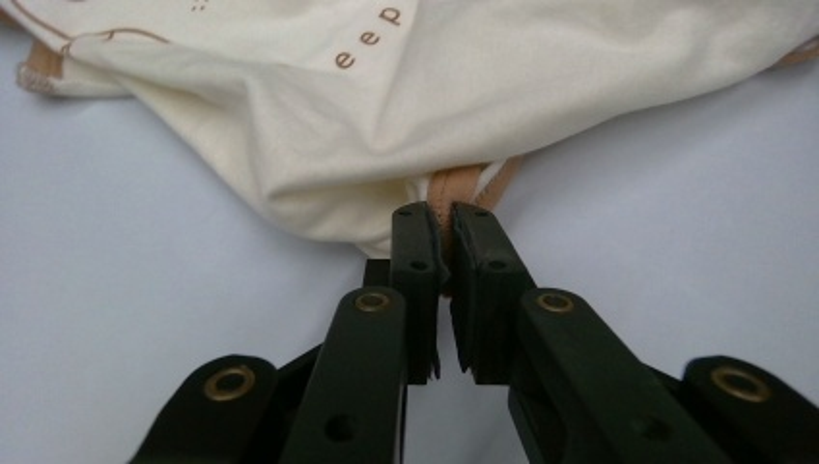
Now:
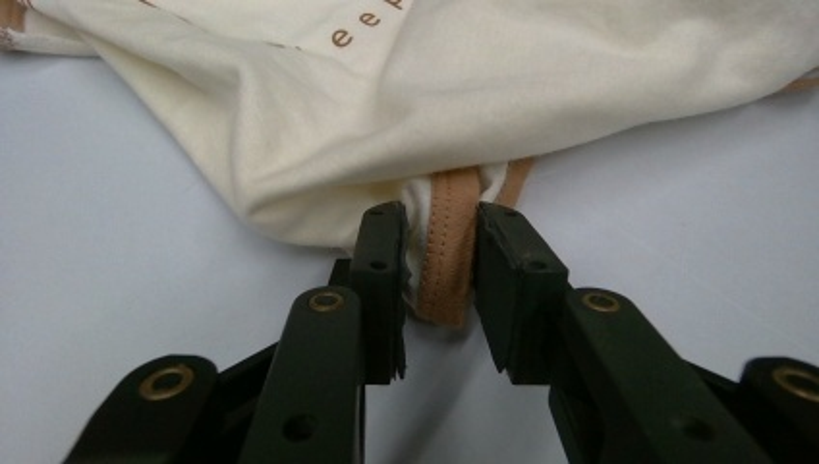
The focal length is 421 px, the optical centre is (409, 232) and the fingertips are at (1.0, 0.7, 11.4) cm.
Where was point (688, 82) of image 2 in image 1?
[684, 69]
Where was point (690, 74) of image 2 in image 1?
[685, 62]
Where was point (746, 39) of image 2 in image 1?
[737, 22]
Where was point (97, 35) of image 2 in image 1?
[126, 73]
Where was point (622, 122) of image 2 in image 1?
[620, 111]
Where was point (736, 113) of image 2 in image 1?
[734, 89]
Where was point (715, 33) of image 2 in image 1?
[707, 19]
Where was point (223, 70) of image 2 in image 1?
[233, 83]
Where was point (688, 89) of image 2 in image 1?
[684, 76]
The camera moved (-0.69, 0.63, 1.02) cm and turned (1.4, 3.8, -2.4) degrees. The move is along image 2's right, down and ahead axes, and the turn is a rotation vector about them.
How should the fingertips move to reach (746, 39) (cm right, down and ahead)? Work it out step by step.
In image 1: (737, 22)
Lens distortion: small
With the camera's turn undone = (737, 22) rotated by (-1.4, -3.8, 2.4) degrees = (699, 57)
Parallax in x = 699 - 746 = -47 px
Pixels from centre = 699 - 409 = 290 px
Depth = (focal length * move right - pixels from centre * move ahead) / parallax = (421 * (-0.69) - 290 * 1.02) / (-47) = (-290.49 - 295.8) / (-47) = -586.29 / (-47) = 12.5 cm
Right of the camera = (x - centre x) * depth / focal length = (746 - 409) * 12.5 / 421 = 10.0 cm
Down from the camera = (y - centre y) * depth / focal length = (39 - 232) * 12.5 / 421 = -5.7 cm
From the fingertips = (right, down, depth) - fingertips = (10.0, -5.7, 12.5) - (1.0, 0.7, 11.4) = (9.0, -6.4, 1.1) cm
Between the fingers? no
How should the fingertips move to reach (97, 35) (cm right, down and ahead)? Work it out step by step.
In image 1: (126, 73)
Lens distortion: small
With the camera's turn undone = (126, 73) rotated by (-1.4, -3.8, 2.4) degrees = (94, 65)
Parallax in y = 65 - 35 = 30 px
Pixels from centre = 65 - 232 = -167 px
Depth = (focal length * move down - pixels from centre * move ahead) / parallax = (421 * 0.63 - (-167) * 1.02) / 30 = (265.23 - (-170.34)) / 30 = 435.57 / 30 = 14.5 cm
Right of the camera ≈ -10.9 cm
Down from the camera ≈ -6.9 cm
From the fingertips = (right, down, depth) - fingertips = (-10.9, -6.9, 14.5) - (1.0, 0.7, 11.4) = (-11.9, -7.6, 3.1) cm
Between the fingers? no
